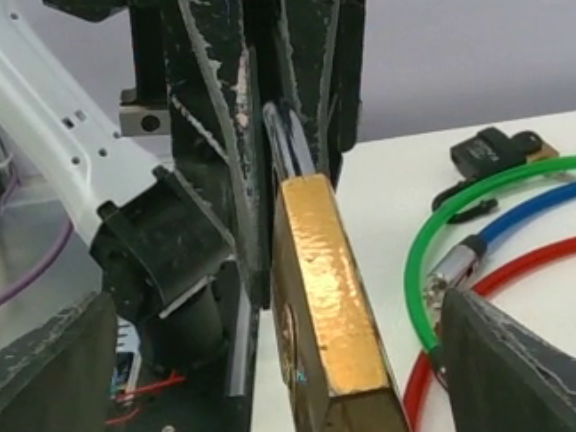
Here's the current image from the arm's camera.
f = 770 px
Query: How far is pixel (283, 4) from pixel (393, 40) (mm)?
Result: 603
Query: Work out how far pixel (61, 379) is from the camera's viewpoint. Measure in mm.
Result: 108
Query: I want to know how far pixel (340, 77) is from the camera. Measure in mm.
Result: 239
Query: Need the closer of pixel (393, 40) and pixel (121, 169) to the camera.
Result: pixel (121, 169)
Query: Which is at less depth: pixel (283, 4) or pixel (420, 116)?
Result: pixel (283, 4)
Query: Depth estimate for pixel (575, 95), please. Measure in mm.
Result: 809
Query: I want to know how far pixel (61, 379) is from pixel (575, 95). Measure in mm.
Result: 791
